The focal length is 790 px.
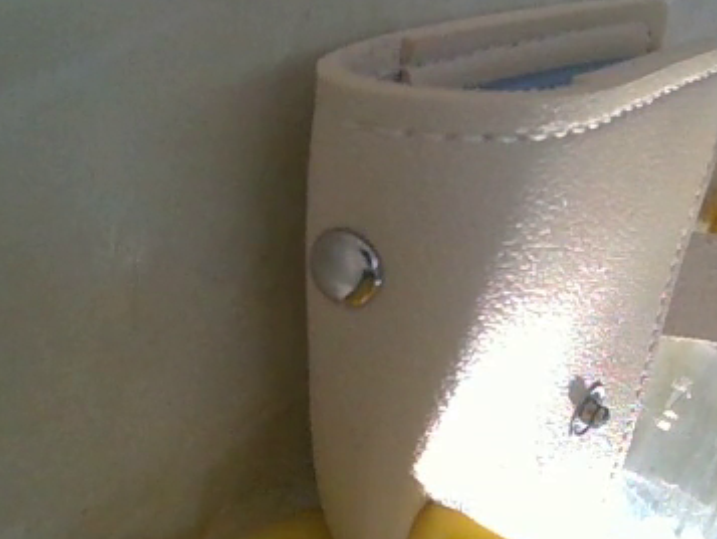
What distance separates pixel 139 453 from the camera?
0.251 ft

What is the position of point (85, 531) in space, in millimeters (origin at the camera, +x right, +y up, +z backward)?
(-26, -25, -75)

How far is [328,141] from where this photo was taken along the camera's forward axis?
6.6 cm

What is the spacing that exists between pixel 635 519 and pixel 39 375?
0.20m

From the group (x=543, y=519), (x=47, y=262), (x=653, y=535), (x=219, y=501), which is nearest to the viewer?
(x=47, y=262)

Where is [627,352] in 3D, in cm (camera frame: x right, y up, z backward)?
(3.8, -1.2, -11.1)

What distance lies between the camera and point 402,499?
7.7 centimetres

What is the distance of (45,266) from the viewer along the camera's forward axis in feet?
0.20

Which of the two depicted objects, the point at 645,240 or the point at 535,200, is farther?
the point at 645,240

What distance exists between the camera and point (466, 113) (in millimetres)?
61

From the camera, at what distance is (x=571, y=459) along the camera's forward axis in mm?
111

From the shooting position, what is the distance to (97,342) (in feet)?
0.22

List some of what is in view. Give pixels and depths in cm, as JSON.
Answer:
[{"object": "metal snap stud", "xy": [346, 266], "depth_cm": 6.6}, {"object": "tan wallet", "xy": [519, 280], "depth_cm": 7.5}]

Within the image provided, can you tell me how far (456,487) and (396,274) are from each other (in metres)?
0.03

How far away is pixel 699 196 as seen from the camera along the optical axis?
0.354 feet

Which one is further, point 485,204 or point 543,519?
point 543,519

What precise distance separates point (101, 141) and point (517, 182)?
0.03m

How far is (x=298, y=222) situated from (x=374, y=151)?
0.79 inches
